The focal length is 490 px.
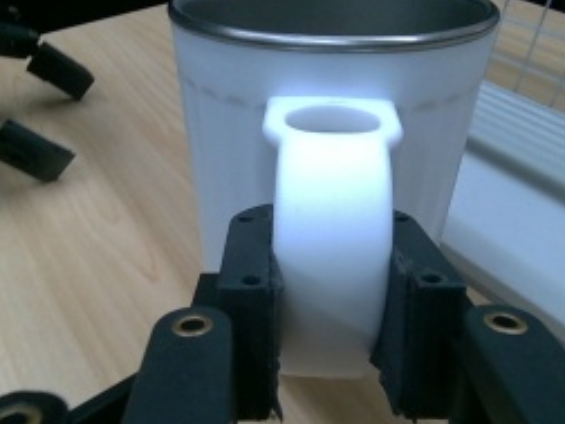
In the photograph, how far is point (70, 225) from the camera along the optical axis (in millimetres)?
255

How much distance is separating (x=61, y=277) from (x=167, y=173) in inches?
3.46

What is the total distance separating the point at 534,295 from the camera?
0.204m

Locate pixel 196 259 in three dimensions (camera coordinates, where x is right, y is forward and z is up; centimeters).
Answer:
(-4.2, 24.0, -2.3)

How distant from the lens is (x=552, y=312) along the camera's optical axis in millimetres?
198

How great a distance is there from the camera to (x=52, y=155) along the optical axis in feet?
0.867

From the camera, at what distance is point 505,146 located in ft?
0.922

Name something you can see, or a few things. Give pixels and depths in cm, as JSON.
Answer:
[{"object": "mug", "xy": [330, 106], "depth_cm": 9.2}]

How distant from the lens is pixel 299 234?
0.254ft

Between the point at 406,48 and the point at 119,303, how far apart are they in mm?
176

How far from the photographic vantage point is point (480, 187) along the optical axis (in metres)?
0.255

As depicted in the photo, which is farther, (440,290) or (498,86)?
(498,86)

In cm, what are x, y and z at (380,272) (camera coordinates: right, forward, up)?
(1.6, 7.9, -1.0)

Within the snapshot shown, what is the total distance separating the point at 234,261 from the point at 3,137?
8.92 inches

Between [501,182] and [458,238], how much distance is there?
0.174 feet

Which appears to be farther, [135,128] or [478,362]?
[135,128]

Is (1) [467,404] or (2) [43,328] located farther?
(2) [43,328]

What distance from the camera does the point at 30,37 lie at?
0.318 m
